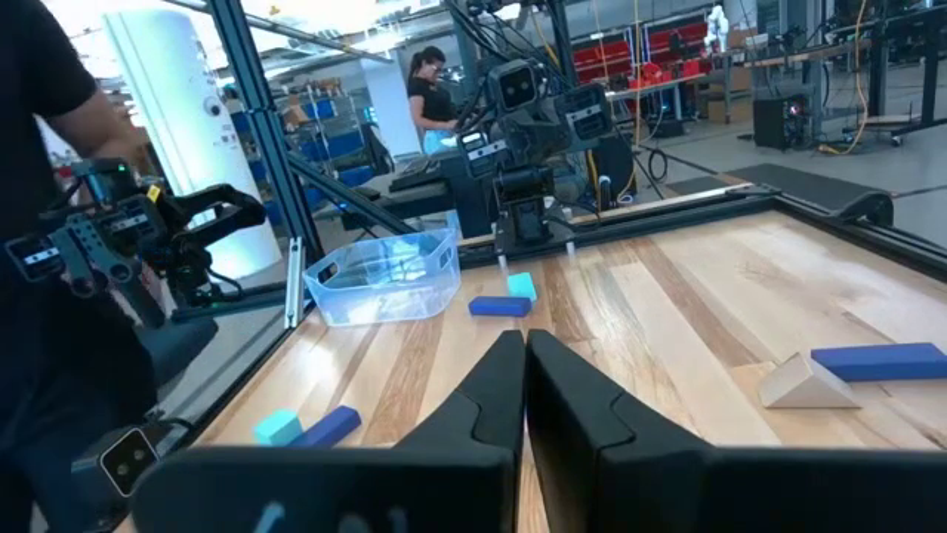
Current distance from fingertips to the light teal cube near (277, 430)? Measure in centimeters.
36.1 centimeters

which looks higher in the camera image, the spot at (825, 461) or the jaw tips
the jaw tips

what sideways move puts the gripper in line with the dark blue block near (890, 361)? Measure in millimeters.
right: 279 millimeters

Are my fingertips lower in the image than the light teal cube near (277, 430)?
no

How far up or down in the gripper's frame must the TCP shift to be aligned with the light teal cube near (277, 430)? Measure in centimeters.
down: 21.0 centimeters

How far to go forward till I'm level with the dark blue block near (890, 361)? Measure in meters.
0.200 meters

